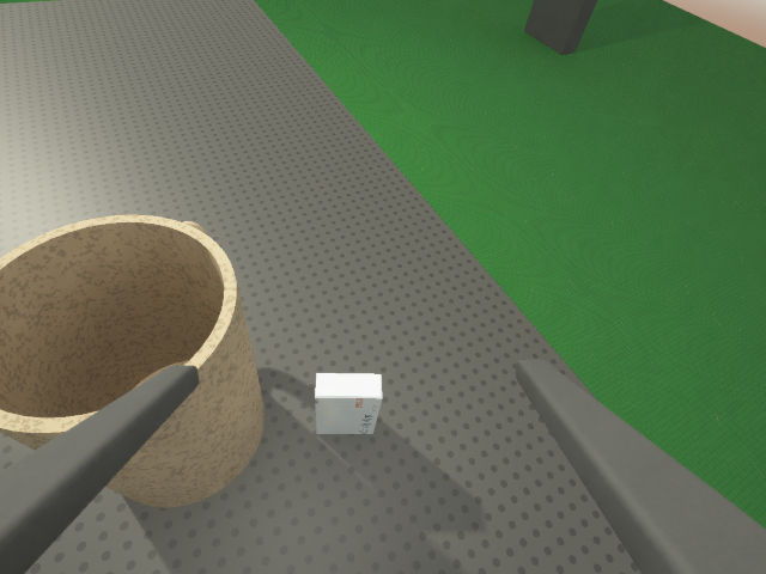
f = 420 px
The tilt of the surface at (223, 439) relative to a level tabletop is 88 degrees.
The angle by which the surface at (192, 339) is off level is 88 degrees.
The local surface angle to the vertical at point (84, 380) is 2 degrees.
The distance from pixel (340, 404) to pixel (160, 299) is 10.3 cm.
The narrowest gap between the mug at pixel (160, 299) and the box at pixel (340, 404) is 2.8 cm.
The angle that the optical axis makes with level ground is 51 degrees.
